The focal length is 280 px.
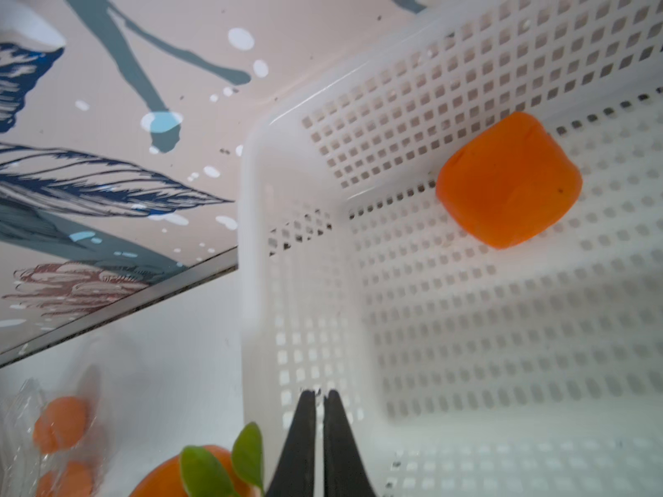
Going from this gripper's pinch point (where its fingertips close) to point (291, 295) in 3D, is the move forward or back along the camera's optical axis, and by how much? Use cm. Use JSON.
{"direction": "forward", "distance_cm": 9.5}

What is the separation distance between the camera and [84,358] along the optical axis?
406mm

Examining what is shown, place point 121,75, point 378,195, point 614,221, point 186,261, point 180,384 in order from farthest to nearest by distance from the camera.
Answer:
point 186,261, point 180,384, point 378,195, point 614,221, point 121,75

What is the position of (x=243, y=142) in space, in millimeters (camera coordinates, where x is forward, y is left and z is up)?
(233, 75, 84)

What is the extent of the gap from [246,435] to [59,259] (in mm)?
377

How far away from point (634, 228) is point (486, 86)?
0.13m

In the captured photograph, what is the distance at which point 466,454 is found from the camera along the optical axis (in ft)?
0.62

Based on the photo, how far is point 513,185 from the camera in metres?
0.16

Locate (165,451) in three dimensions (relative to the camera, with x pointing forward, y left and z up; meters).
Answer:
(0.300, 0.182, -0.208)

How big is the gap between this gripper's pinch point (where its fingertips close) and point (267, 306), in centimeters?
8.7

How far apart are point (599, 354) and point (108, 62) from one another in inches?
13.42

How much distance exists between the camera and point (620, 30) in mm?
180

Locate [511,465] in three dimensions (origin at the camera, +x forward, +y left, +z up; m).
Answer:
(0.181, -0.112, -0.127)

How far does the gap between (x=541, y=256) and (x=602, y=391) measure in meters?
0.08

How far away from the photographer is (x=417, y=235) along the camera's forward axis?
0.771 feet

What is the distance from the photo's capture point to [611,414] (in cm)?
16.9

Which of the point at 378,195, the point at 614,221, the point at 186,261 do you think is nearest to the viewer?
the point at 614,221

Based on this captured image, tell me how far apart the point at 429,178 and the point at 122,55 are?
23.1 centimetres

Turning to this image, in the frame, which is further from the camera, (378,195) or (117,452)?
(117,452)

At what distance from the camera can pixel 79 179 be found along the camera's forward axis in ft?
0.77

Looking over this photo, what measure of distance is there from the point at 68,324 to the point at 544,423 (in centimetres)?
68.3

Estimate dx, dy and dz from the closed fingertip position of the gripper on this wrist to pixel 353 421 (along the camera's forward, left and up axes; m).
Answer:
(0.106, -0.019, -0.066)

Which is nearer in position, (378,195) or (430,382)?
(430,382)

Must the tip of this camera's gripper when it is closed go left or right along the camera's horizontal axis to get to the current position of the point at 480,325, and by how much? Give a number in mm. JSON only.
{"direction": "right", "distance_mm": 109}

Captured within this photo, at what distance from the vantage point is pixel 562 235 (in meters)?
0.20

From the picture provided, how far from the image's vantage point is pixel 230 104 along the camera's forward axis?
201 millimetres
